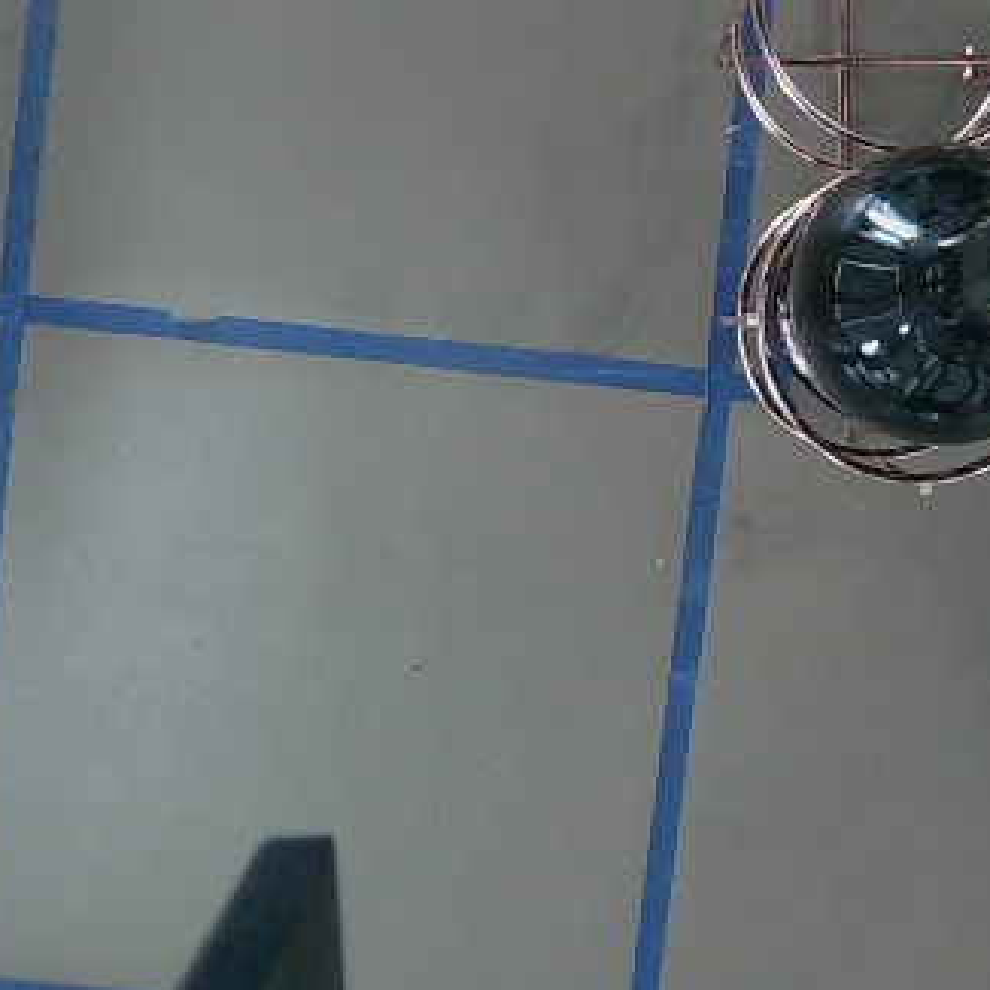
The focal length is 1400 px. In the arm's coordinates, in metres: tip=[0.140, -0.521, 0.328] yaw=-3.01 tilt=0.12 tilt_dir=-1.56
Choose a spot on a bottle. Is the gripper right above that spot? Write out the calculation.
Bottle: pixel (967, 277)
Spot straight below the gripper: (680, 532)
Offset right in the image ~ 0.047 m
Offset up in the image ~ 0.071 m
Image right, in the arm's axes = (cos(yaw), sin(yaw)) = (cos(-3.01), sin(-3.01)) = (-0.991, -0.131)
Image up, in the arm's axes = (-sin(yaw), cos(yaw)) = (0.131, -0.991)
Move = offset right * image right + offset up * image up = 0.047 * (-0.991, -0.131) + 0.071 * (0.131, -0.991) = (-0.037, -0.077) m
Goal = tip + move = (0.140, -0.521) + (-0.037, -0.077) = (0.103, -0.598) m
Length of the move = sqrt((-0.037)**2 + (-0.077)**2) = 0.085 m
Lined up (within 0.02 m)? 0.085 >= 0.02, so no
